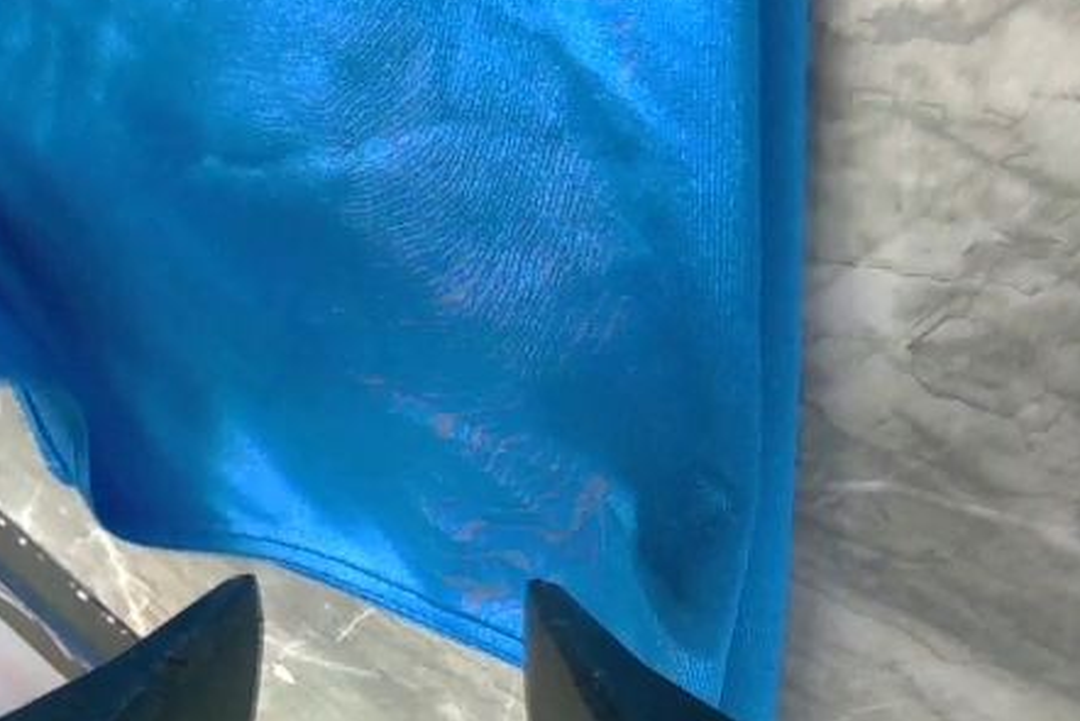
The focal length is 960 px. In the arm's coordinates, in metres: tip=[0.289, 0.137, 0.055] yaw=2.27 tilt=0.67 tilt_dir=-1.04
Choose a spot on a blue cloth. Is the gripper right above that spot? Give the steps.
Blue cloth: at (372, 223)
Where the gripper would land: (533, 466)
Gap right in the picture: about -0.035 m
Gap up in the picture: about 0.036 m
Picture right, in the arm's axes = (cos(yaw), sin(yaw)) = (cos(2.27), sin(2.27)) = (-0.644, 0.765)
Picture up, in the arm's axes = (-sin(yaw), cos(yaw)) = (-0.765, -0.644)
Move = gap right * picture right + gap up * picture up = -0.035 * (-0.644, 0.765) + 0.036 * (-0.765, -0.644) = (-0.005, -0.050) m
Goal = tip + move = (0.289, 0.137) + (-0.005, -0.050) = (0.284, 0.087) m
Distance to move = sqrt((-0.005)^2 + (-0.050)^2) = 0.050 m
Lined up (within 0.02 m)? 0.050 >= 0.02, so no
